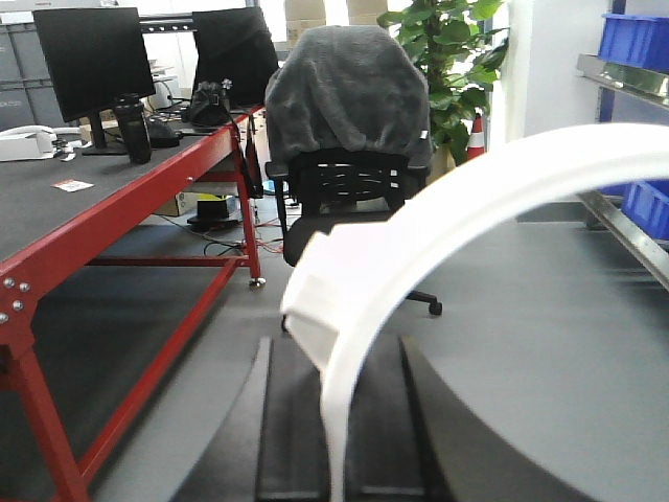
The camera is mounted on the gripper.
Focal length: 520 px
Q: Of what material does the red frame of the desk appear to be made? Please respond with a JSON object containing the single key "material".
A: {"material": "metal"}
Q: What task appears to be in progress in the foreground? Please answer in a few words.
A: Holding a curved white tube
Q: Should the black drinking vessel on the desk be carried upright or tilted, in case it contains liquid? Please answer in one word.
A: Upright
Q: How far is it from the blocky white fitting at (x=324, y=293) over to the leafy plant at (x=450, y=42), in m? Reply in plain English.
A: The actual distance between the blocky white fitting at (x=324, y=293) and the leafy plant at (x=450, y=42) is close to 2.8 meters.
